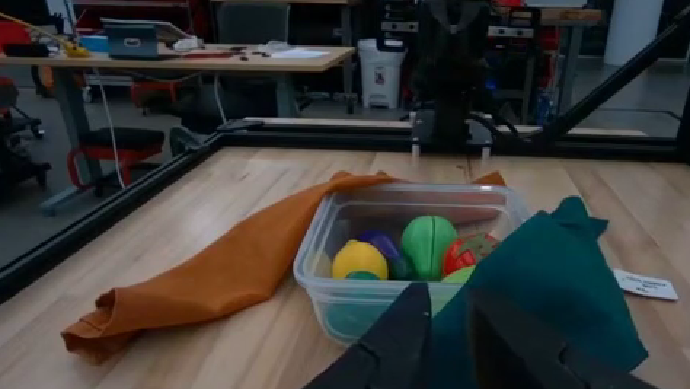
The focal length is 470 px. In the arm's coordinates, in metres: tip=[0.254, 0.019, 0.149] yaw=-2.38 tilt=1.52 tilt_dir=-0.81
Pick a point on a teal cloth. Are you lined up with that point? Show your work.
Teal cloth: at (543, 270)
Where the gripper would land if it went straight down: below the picture
Error right in the picture ≈ 0.075 m
Error up in the picture ≈ 0.158 m
Picture right, in the arm's axes = (cos(yaw), sin(yaw)) = (cos(-2.38), sin(-2.38)) = (-0.724, -0.690)
Picture up, in the arm's axes = (-sin(yaw), cos(yaw)) = (0.690, -0.724)
Move = error right × picture right + error up × picture up = 0.075 × (-0.724, -0.690) + 0.158 × (0.690, -0.724) = (0.055, -0.166) m
New position = tip + move = (0.254, 0.019) + (0.055, -0.166) = (0.309, -0.147) m
Distance to move = √(0.055² + (-0.166)²) = 0.175 m
Lined up (within 0.02 m)? 0.175 ≥ 0.02, so no
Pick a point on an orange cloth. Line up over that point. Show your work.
Orange cloth: at (210, 287)
Where the gripper would land if it went straight down: below the picture
Error right in the picture ≈ -0.166 m
Error up in the picture ≈ 0.241 m
Picture right, in the arm's axes = (cos(yaw), sin(yaw)) = (cos(-2.38), sin(-2.38)) = (-0.724, -0.690)
Picture up, in the arm's axes = (-sin(yaw), cos(yaw)) = (0.690, -0.724)
Move = error right × picture right + error up × picture up = -0.166 × (-0.724, -0.690) + 0.241 × (0.690, -0.724) = (0.286, -0.060) m
New position = tip + move = (0.254, 0.019) + (0.286, -0.060) = (0.540, -0.041) m
Distance to move = √(0.286² + (-0.060)²) = 0.292 m
Lined up to begin with (within 0.02 m)? 0.292 ≥ 0.02, so no
